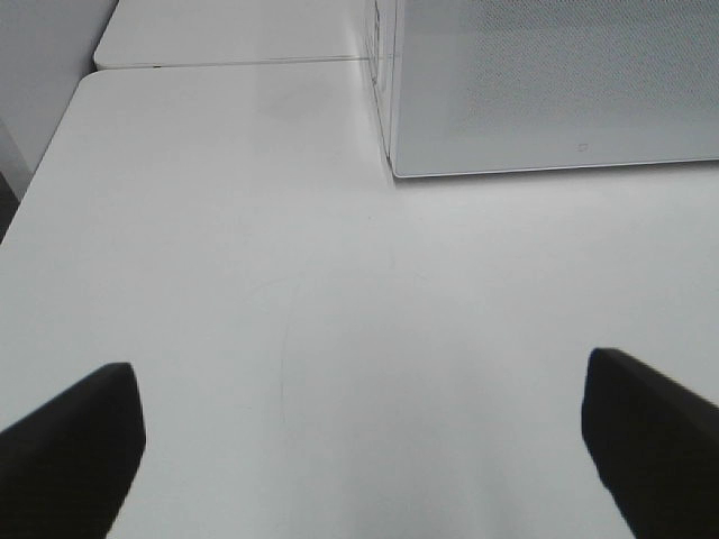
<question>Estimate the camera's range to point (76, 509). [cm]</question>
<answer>Close to 9.5 centimetres.</answer>
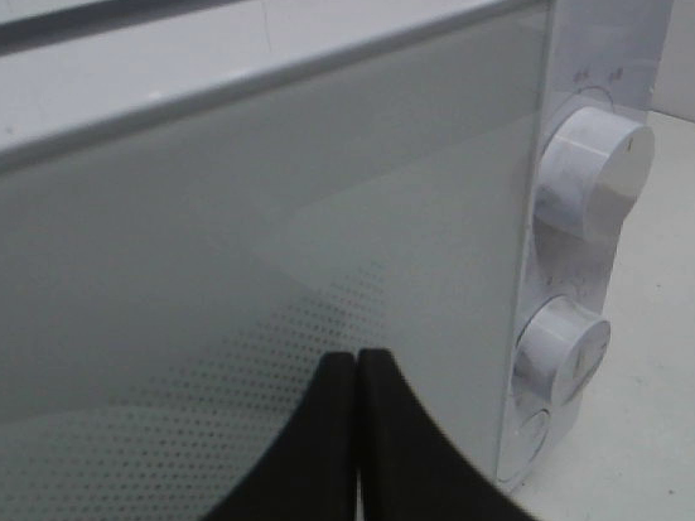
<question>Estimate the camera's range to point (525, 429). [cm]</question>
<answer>Close to 27.7 centimetres.</answer>
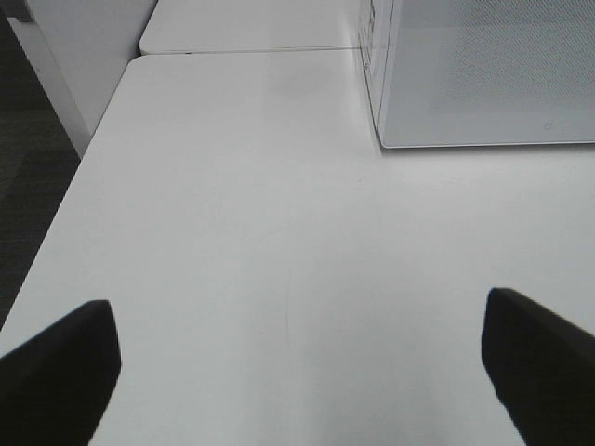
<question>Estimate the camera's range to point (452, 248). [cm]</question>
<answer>Close to 43.3 centimetres.</answer>
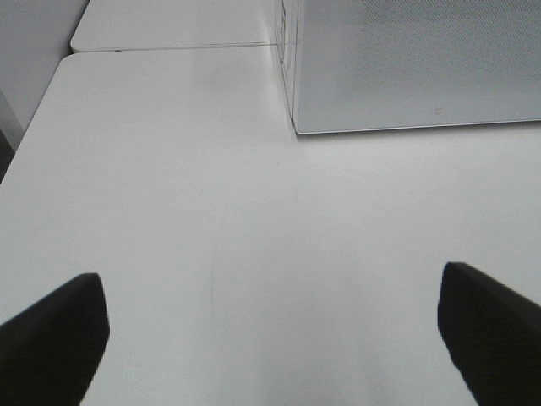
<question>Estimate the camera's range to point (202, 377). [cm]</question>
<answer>Close to 33.2 centimetres.</answer>
